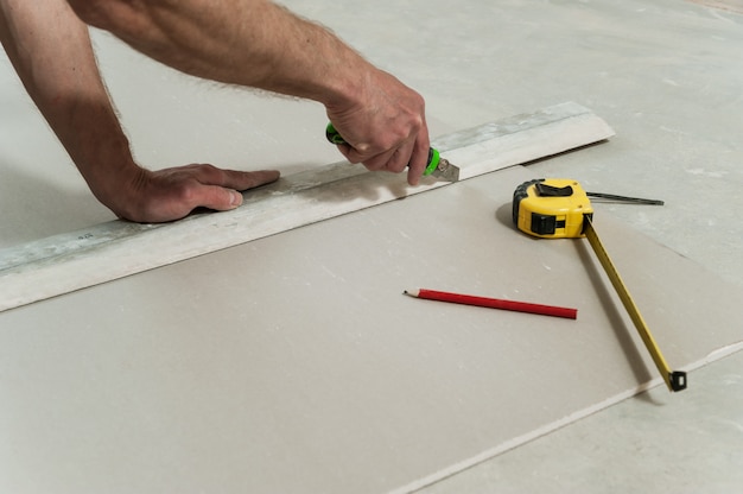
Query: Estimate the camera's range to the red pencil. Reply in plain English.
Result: Looks like 1.33 m.
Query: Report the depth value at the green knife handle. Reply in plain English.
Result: I'd say 1.44 m.
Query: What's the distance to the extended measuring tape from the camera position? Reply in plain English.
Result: Maybe 1.42 m.
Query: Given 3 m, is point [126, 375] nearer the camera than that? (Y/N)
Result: Y.
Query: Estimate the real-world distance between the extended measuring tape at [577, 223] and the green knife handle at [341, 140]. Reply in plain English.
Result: Roughly 0.25 m.
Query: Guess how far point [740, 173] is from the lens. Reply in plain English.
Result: I'd say 1.60 m.
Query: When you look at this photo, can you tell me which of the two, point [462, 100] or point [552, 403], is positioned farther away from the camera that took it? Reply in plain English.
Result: That's point [462, 100].
